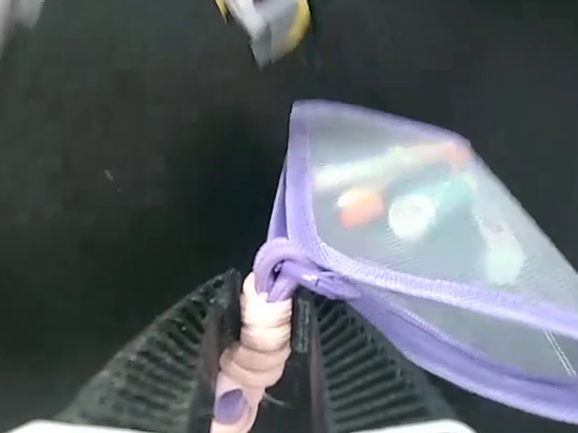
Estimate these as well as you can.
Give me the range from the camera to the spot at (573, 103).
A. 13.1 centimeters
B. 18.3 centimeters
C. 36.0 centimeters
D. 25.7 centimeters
C
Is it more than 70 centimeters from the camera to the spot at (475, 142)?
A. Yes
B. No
B
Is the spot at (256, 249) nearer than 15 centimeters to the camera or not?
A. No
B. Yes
A
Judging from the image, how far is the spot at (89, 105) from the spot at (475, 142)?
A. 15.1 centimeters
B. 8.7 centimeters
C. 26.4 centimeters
C
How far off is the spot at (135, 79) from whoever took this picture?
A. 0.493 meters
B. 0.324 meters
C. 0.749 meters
B
